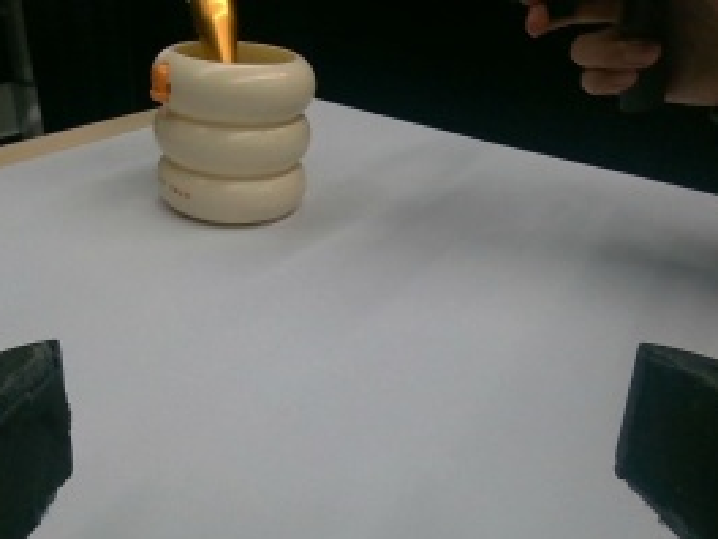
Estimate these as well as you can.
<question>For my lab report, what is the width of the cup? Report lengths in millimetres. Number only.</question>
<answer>97</answer>
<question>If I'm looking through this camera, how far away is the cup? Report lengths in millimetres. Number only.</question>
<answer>352</answer>
